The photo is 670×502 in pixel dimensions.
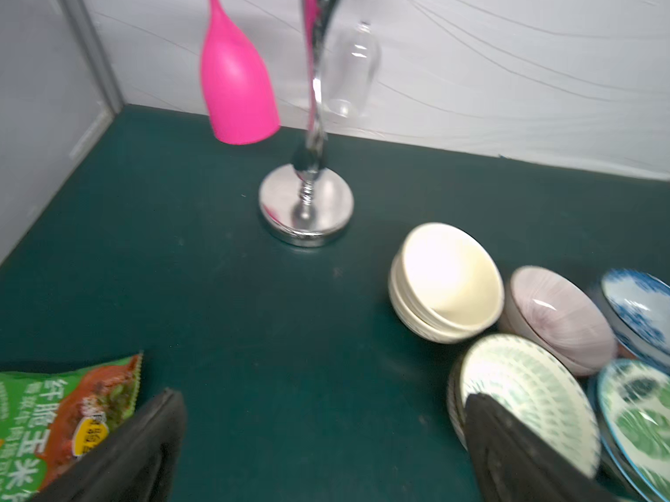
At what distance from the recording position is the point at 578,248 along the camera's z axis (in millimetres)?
485

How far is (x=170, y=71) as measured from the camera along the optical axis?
1.626 feet

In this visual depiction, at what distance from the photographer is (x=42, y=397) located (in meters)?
0.252

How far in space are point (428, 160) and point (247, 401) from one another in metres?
0.483

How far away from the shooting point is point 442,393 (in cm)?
33.1

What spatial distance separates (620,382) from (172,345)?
46.5 cm

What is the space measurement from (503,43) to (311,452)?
0.604 meters

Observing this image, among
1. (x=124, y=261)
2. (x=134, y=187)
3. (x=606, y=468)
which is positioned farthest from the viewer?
(x=134, y=187)

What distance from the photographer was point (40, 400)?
0.822ft

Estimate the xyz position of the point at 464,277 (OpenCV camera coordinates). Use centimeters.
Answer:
(14.1, 2.7, 33.0)

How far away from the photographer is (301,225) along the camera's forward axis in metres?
0.406

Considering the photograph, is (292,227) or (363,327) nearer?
(363,327)

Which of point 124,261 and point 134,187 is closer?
point 124,261

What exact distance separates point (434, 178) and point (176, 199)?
1.409ft

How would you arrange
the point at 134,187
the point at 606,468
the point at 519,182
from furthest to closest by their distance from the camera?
the point at 519,182
the point at 134,187
the point at 606,468

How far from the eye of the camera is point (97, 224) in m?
0.386

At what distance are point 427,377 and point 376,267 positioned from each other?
0.462 feet

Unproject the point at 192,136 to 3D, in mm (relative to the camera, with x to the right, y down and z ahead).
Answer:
(-254, -191, 511)

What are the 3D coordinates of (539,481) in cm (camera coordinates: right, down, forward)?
(4.4, 4.7, 6.7)

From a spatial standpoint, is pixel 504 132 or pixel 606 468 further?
pixel 504 132

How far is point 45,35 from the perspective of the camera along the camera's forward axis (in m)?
0.407

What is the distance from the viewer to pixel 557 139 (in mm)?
603

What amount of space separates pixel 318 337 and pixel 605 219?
553 mm
